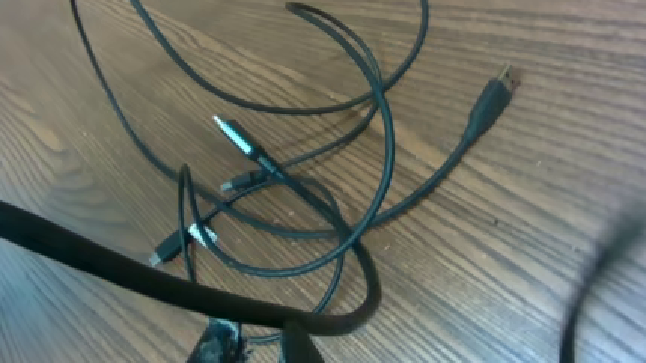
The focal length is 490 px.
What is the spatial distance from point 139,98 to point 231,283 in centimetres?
21.3

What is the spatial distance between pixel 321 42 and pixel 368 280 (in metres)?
0.187

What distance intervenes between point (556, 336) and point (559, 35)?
170 mm

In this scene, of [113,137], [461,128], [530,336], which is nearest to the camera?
[530,336]

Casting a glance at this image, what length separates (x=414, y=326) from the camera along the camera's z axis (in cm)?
24.6

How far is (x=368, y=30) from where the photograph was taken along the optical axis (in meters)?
0.352

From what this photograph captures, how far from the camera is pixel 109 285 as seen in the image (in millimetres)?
330

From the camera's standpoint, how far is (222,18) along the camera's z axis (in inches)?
16.85

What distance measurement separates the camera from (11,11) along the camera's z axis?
0.640 m

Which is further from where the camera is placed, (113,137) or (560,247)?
(113,137)

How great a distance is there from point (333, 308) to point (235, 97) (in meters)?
0.184

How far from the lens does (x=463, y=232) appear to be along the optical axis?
0.260 m

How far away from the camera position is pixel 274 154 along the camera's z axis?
0.331 metres

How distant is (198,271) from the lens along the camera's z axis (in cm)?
30.8

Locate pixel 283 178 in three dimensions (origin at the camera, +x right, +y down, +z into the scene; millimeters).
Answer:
(-26, -2, 317)

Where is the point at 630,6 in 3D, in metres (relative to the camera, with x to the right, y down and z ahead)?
(0.168, -0.097, 0.286)

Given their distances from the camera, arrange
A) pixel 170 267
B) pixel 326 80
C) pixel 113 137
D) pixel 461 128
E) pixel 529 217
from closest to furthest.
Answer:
pixel 529 217 → pixel 461 128 → pixel 170 267 → pixel 326 80 → pixel 113 137

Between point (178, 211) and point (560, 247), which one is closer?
point (560, 247)

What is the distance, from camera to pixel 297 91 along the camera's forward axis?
0.351 metres

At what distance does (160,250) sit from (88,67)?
27.1 centimetres

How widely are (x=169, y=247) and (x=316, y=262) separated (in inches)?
4.13

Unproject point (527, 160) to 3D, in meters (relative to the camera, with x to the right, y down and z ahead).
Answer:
(0.105, -0.011, 0.265)
